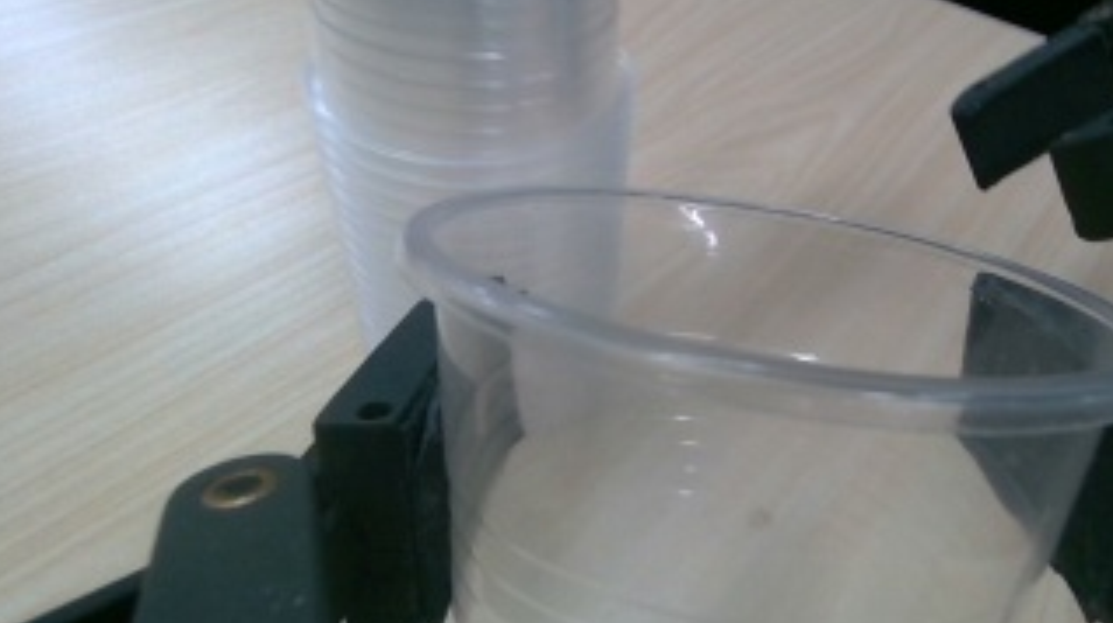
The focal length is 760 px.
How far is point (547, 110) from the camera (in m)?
0.149
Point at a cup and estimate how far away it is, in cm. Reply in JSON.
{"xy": [754, 512], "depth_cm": 5.8}
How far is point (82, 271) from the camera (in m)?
0.234
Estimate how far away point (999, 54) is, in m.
0.439
